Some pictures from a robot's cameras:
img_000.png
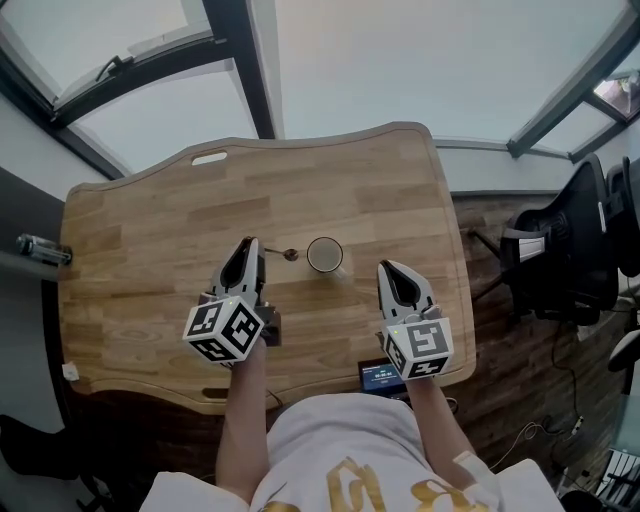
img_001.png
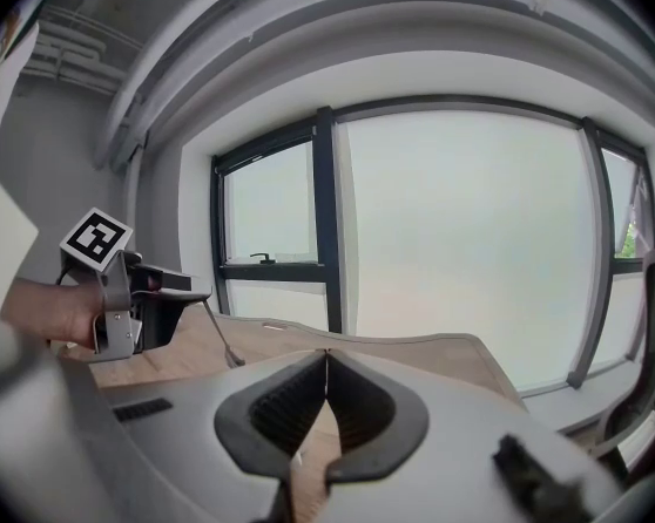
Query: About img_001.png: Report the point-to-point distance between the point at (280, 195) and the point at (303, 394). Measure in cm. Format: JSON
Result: {"value_cm": 111.3}
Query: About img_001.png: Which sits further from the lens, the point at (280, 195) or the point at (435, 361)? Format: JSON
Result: {"value": "point at (280, 195)"}
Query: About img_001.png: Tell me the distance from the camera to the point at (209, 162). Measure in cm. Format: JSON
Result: {"value_cm": 111.7}
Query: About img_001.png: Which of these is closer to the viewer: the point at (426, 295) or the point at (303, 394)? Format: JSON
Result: {"value": "point at (303, 394)"}
